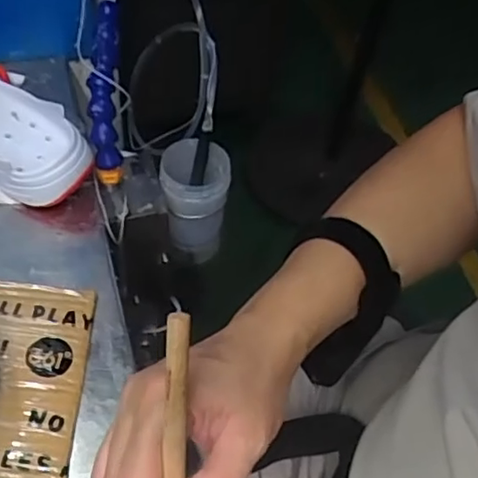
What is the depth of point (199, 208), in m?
0.63
